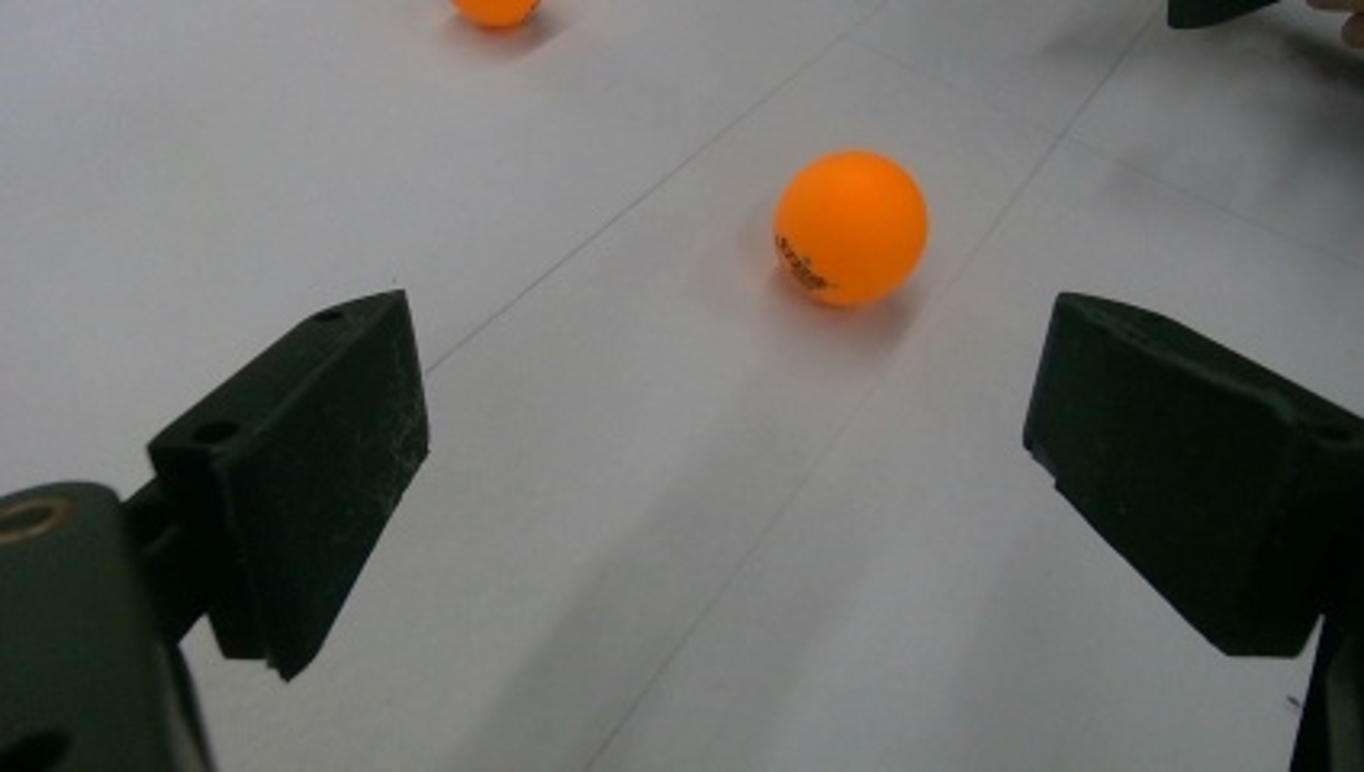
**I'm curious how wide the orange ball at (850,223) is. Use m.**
0.038

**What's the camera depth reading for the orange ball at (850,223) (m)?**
0.169

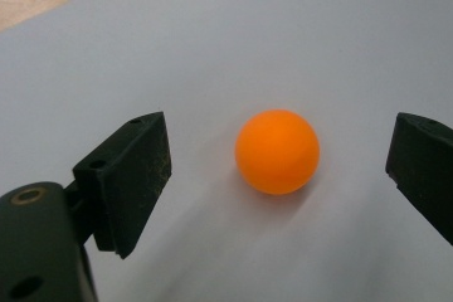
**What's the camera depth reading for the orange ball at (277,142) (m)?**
0.113

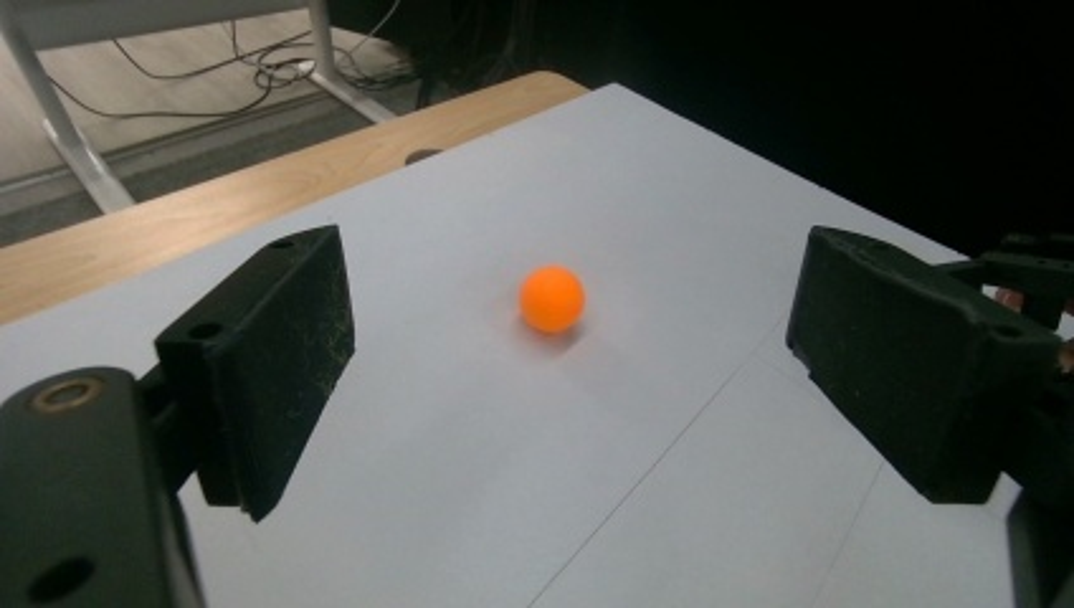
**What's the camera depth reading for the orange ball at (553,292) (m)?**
0.319

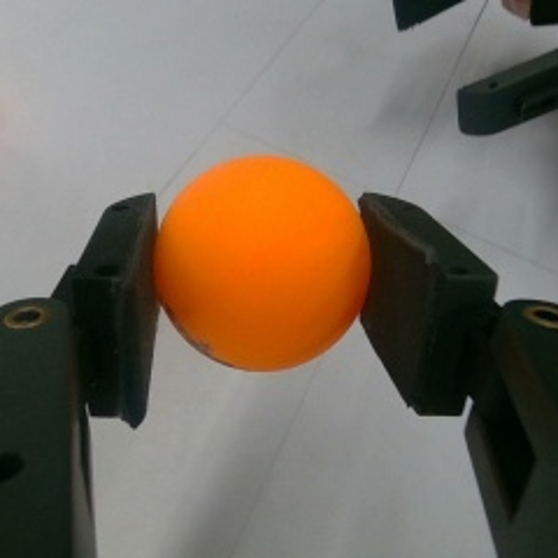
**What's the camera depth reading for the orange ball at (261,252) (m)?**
0.095

